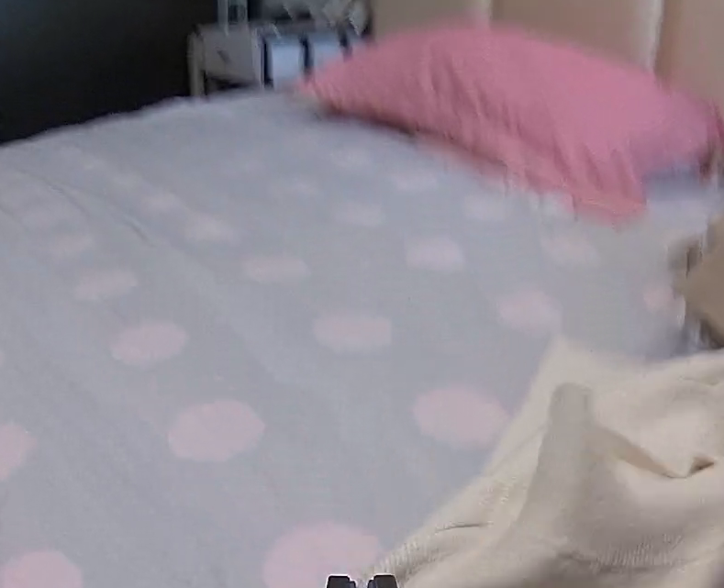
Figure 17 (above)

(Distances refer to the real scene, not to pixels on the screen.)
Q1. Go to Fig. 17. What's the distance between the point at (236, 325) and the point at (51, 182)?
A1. about 60.8 centimetres

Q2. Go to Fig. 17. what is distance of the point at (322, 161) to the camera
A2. about 114.0 centimetres

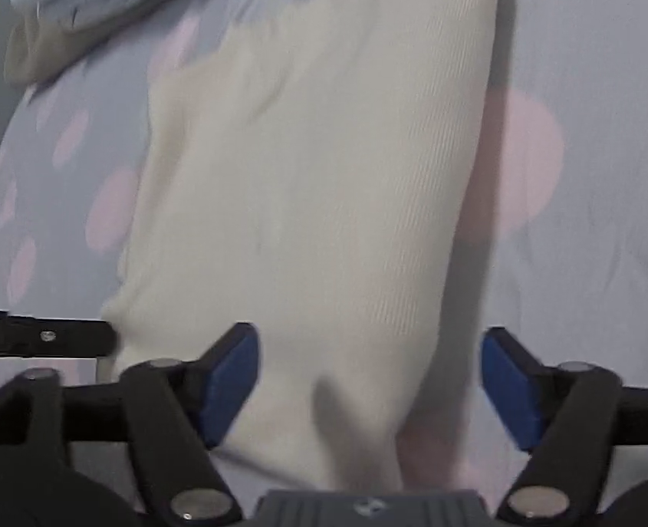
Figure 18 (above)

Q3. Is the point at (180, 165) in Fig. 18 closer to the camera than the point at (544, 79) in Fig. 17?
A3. yes

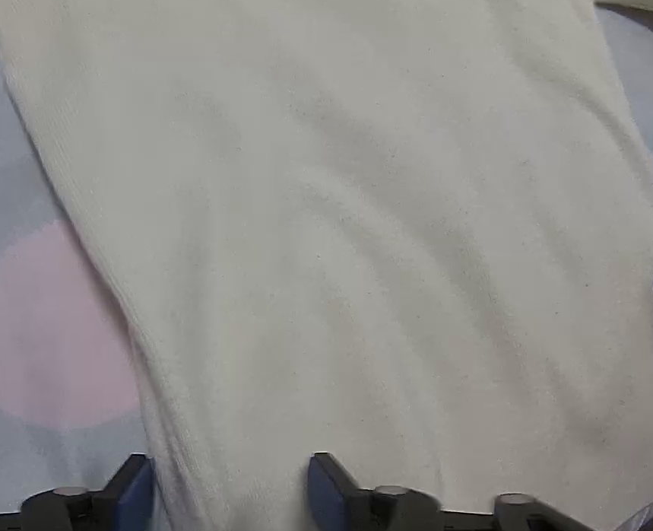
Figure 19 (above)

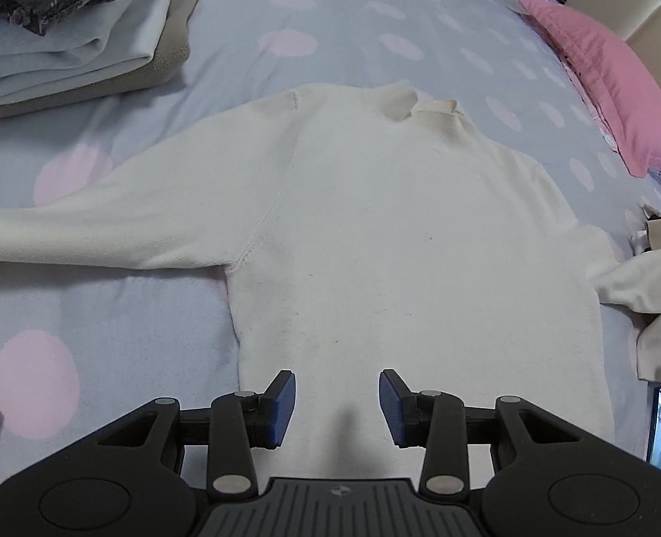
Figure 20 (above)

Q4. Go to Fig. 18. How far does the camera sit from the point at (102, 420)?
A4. about 8.5 centimetres

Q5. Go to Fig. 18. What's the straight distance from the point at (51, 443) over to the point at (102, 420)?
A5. about 1.6 centimetres

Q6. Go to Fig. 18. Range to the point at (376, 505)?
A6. about 5.9 centimetres

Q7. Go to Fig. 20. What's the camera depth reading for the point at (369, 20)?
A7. about 47.5 centimetres

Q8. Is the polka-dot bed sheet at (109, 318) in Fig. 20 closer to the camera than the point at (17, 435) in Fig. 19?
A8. no

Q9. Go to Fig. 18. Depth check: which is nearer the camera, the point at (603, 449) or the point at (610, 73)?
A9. the point at (603, 449)

